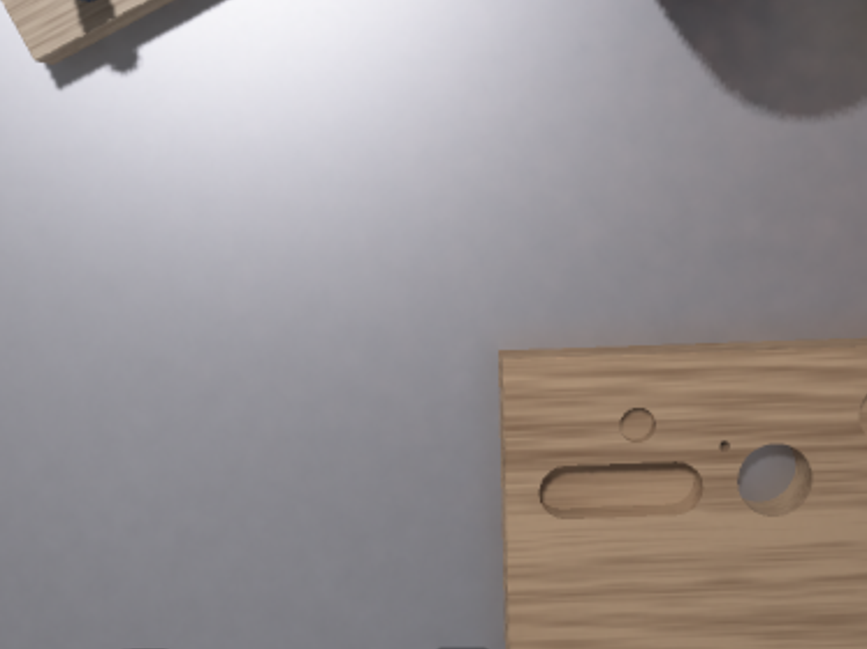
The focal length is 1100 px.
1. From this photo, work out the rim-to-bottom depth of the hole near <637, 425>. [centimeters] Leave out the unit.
0.6
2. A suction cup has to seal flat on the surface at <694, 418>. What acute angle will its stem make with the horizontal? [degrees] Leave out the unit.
90
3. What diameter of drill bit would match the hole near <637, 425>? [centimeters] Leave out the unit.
1.5
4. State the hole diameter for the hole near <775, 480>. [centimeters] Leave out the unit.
3.2
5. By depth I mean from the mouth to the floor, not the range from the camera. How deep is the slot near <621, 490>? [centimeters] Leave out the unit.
1.3
